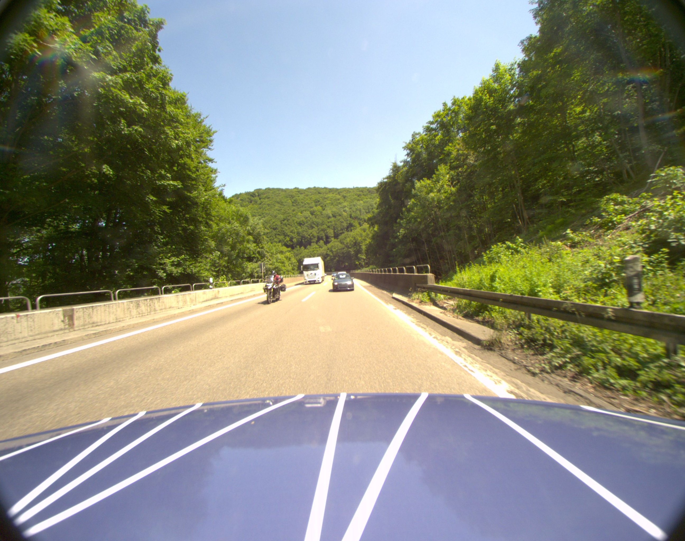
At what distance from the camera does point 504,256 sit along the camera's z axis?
11.5 meters

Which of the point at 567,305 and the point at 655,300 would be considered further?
the point at 567,305

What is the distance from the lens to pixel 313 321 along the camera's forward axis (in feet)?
26.8

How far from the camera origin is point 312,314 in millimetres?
9467

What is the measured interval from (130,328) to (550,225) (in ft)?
82.9

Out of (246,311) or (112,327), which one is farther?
(246,311)

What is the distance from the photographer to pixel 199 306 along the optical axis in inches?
506

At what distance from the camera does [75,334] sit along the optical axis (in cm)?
697

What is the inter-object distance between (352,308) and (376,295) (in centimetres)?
498

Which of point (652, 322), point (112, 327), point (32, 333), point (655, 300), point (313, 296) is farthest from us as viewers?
point (313, 296)

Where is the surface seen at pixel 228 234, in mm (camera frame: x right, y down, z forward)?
(-11853, -3955, 24630)

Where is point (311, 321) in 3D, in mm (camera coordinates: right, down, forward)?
(-1080, 1646, 8158)

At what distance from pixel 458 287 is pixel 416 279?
1.98 metres

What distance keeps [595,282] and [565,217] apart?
54.8ft

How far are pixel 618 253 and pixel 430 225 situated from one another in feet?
131

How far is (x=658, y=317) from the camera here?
4278mm

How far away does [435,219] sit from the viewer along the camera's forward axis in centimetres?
4343

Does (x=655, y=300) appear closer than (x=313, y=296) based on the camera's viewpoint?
Yes

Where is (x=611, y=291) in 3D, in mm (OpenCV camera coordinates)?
(6989, 475, 6289)

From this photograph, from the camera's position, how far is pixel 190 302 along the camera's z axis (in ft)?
39.7

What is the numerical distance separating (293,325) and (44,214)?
11.7 metres

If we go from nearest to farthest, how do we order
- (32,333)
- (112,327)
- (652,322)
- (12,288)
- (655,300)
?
(652,322)
(655,300)
(32,333)
(112,327)
(12,288)

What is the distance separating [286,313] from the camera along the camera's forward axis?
1005 centimetres
